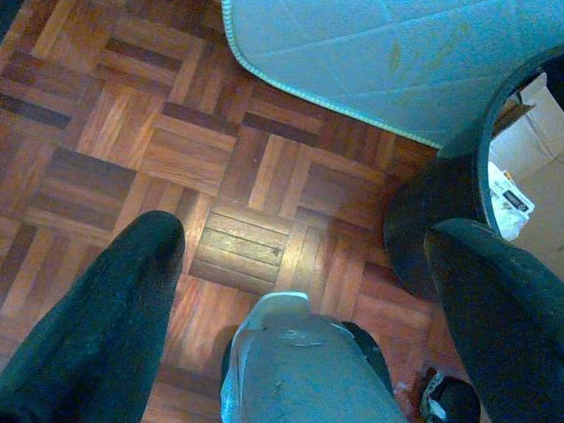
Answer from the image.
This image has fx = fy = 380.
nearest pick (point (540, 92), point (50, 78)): point (540, 92)
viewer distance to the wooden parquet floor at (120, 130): 562 millimeters
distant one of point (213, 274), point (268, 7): point (213, 274)
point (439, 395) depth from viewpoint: 531 millimeters
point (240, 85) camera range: 599 millimeters
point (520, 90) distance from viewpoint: 362 millimeters
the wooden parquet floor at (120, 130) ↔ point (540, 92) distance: 535 millimeters
